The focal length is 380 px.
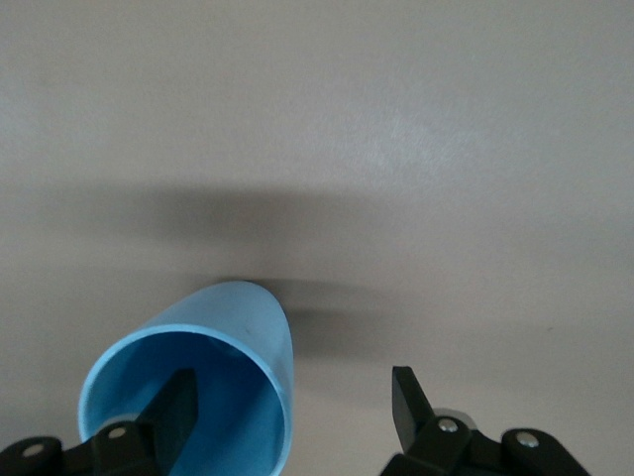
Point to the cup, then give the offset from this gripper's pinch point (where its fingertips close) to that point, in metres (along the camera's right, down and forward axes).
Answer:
(230,325), offset (-0.024, -0.027, -0.016)

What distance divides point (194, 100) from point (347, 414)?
21.2cm

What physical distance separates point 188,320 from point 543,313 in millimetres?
206

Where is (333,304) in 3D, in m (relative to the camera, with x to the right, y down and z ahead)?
(0.008, 0.040, 0.234)

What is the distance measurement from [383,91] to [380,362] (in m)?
0.161

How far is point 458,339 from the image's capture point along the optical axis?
0.235 meters

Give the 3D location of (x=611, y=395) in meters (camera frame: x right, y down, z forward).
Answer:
(0.184, 0.098, 0.239)

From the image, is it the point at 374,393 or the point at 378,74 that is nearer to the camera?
the point at 378,74

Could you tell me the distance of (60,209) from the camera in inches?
8.97

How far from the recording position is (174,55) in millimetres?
211

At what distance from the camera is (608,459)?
0.808 ft

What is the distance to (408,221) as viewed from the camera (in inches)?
8.81

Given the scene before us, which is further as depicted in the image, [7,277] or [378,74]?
[7,277]

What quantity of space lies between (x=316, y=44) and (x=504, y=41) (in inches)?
4.01

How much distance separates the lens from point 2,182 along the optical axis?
0.226 meters

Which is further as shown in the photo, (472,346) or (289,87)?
(472,346)

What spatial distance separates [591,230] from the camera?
0.728ft

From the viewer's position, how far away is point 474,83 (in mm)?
210
